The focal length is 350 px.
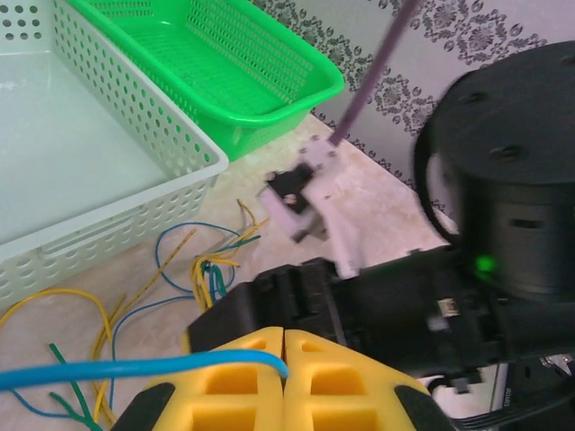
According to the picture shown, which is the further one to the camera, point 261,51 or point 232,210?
point 261,51

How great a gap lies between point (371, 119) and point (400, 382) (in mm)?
608

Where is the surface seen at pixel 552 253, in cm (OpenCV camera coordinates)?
(7.1, 0.9, 9.1)

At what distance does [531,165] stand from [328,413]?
0.074m

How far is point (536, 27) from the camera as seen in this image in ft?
1.457

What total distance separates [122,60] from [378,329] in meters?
0.363

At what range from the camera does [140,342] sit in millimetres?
273

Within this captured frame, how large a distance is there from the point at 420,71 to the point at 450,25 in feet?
0.230

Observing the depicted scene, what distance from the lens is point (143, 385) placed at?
0.255m

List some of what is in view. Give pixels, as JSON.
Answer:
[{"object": "blue cable", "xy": [135, 366]}]

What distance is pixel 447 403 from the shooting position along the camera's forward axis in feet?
1.101

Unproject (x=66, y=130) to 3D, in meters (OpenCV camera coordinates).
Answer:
(-0.231, -0.094, 0.375)

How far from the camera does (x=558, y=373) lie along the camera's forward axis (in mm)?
406

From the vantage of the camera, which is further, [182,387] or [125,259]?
[125,259]

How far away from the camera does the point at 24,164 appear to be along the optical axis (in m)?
0.331

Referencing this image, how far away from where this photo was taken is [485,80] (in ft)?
0.356

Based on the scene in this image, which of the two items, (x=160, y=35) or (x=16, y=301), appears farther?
(x=160, y=35)

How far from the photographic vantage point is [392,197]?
52.4 centimetres
